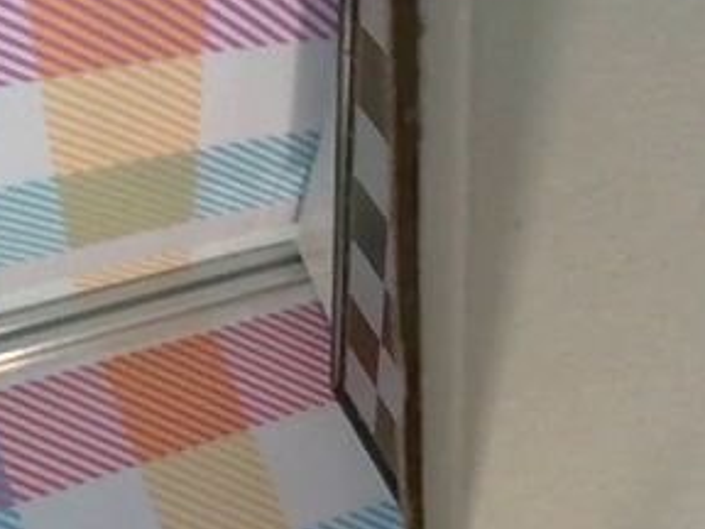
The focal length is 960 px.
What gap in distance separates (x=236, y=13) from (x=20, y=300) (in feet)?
0.959

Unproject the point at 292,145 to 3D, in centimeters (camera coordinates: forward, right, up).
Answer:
(66.3, -3.9, 7.7)

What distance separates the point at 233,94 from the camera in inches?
23.35

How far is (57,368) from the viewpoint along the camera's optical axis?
73.2 cm

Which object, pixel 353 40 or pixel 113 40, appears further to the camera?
pixel 113 40

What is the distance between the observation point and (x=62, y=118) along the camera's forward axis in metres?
0.555

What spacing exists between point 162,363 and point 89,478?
10.4cm

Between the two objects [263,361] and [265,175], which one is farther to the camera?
[263,361]

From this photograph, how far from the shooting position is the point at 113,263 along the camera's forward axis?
28.02 inches

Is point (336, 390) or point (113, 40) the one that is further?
point (336, 390)

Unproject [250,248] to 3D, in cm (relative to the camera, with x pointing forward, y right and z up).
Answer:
(77.0, -7.8, 1.1)

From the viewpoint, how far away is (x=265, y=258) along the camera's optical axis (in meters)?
0.777

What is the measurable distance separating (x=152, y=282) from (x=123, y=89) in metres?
0.228

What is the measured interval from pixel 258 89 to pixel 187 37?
2.73 inches

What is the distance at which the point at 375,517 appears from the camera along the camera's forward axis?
0.720 m

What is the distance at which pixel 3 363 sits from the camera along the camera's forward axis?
2.343 feet

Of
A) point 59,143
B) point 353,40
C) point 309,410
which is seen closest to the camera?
point 353,40

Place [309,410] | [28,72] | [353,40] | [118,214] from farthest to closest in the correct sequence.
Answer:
[309,410], [118,214], [28,72], [353,40]

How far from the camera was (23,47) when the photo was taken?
19.65 inches

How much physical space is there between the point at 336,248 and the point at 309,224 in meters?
0.186

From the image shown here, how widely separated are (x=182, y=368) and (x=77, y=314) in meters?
0.086

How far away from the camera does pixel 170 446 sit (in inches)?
28.30

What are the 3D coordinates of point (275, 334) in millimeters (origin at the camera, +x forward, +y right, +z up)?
(778, -61, -57)
